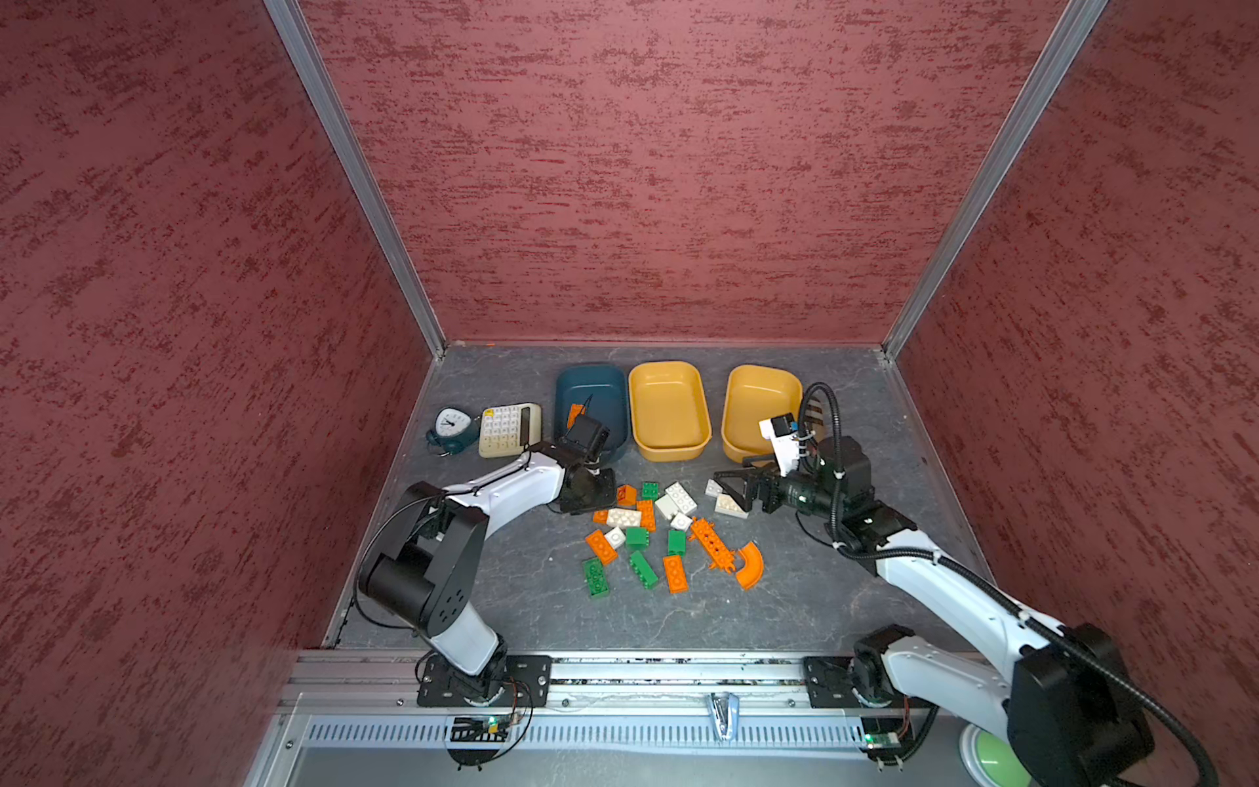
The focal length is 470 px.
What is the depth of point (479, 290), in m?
1.16
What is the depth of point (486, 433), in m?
1.04
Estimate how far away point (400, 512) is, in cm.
45.6
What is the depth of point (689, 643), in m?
0.79
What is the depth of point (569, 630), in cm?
80.3
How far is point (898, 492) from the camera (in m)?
0.98
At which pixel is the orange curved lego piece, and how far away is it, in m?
(751, 574), 0.861 m
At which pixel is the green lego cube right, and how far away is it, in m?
(676, 541), 0.874 m
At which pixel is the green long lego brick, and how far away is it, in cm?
(644, 570), 85.0 cm
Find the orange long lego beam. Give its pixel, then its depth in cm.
(703, 533), 90.4 cm
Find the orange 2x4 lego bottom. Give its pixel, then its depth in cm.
(676, 580), 85.2 cm
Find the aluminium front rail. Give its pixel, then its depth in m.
(338, 679), 0.760 m
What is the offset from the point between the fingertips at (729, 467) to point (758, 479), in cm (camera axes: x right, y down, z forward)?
2.7, 0.3, -9.2
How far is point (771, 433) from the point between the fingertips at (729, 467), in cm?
11.0
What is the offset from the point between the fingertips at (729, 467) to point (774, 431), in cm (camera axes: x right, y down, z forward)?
5.6, -6.9, -7.4
